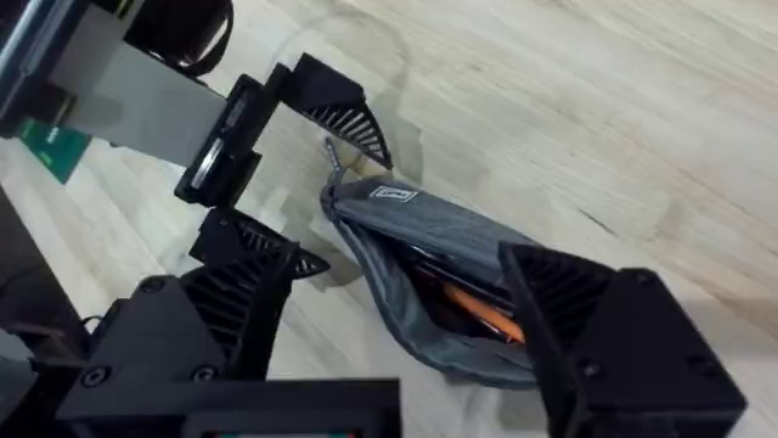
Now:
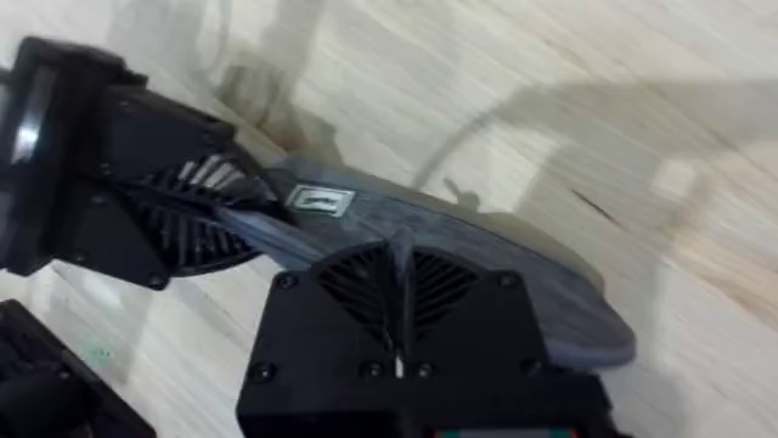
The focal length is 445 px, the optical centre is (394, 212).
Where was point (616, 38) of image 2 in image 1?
[606, 108]
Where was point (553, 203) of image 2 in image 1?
[565, 220]
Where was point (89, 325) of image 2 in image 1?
hidden
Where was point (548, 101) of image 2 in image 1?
[560, 149]
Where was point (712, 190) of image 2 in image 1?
[685, 210]
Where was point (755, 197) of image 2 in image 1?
[718, 215]
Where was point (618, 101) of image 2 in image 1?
[610, 148]
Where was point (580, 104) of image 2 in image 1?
[583, 150]
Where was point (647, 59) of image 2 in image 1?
[628, 121]
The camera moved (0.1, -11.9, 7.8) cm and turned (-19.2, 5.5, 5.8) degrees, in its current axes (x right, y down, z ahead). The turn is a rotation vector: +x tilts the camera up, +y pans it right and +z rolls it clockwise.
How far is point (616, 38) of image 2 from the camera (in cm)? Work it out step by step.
Same point in image 1: (606, 108)
Lens distortion: small
Without the rotation = (606, 108) rotated by (19.2, -5.5, -5.8) degrees = (563, -84)
Parallax in y = -84 - 38 = -122 px
Pixels from centre = -84 - 212 = -296 px
Depth = (focal length * move down - pixels from centre * move ahead) / parallax = (445 * (-11.9) - (-296) * 7.8) / (-122) = (-5295.5 - (-2308.8)) / (-122) = -2986.7 / (-122) = 24.5 cm
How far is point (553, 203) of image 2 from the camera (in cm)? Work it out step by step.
Same point in image 1: (565, 220)
Lens distortion: small
Without the rotation = (565, 220) rotated by (19.2, -5.5, -5.8) degrees = (518, 52)
Parallax in y = 52 - 203 = -151 px
Pixels from centre = 52 - 212 = -160 px
Depth = (focal length * move down - pixels from centre * move ahead) / parallax = (445 * (-11.9) - (-160) * 7.8) / (-151) = (-5295.5 - (-1248)) / (-151) = -4047.5 / (-151) = 26.8 cm
